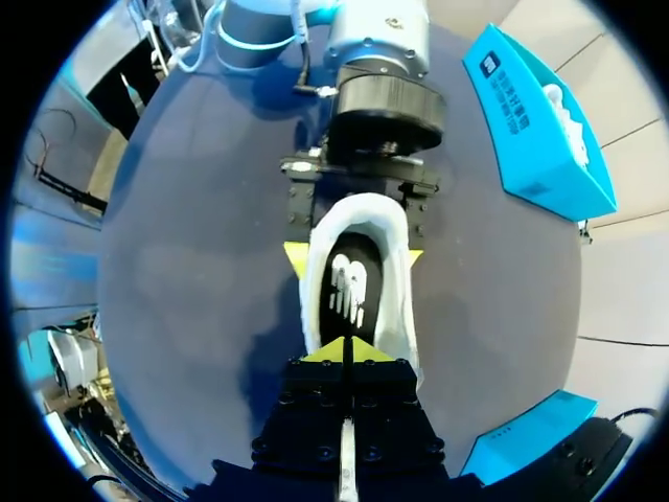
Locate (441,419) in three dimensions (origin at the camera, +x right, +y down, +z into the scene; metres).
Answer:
(0.129, 0.227, 0.225)

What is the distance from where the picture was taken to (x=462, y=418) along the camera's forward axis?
9.04 inches

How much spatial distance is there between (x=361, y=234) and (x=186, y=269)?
0.200 m

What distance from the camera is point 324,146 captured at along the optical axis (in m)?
0.160

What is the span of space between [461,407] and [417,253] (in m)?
0.242

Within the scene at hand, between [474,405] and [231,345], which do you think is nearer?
[231,345]

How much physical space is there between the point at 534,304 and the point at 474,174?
0.237m

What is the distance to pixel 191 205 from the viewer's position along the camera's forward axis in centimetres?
20.9

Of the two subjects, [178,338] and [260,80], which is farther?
[260,80]

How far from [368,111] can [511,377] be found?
402 millimetres

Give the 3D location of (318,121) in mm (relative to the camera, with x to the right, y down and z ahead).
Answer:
(-39, -171, 239)

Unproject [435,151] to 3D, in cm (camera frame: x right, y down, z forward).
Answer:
(11.7, -14.4, 25.8)

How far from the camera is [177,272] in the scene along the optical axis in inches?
7.87

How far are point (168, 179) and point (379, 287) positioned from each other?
0.296 meters

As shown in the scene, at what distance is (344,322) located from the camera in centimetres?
18.8

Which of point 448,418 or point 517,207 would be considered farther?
point 517,207

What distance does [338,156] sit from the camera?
6.33 inches

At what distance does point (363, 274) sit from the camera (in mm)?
187

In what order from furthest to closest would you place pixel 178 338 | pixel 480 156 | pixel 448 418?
pixel 480 156, pixel 448 418, pixel 178 338

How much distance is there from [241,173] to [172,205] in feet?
0.337

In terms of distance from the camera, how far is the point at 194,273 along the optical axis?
0.668 feet

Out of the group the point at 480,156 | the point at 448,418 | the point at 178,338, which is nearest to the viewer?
the point at 178,338

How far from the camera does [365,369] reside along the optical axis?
0.272 ft
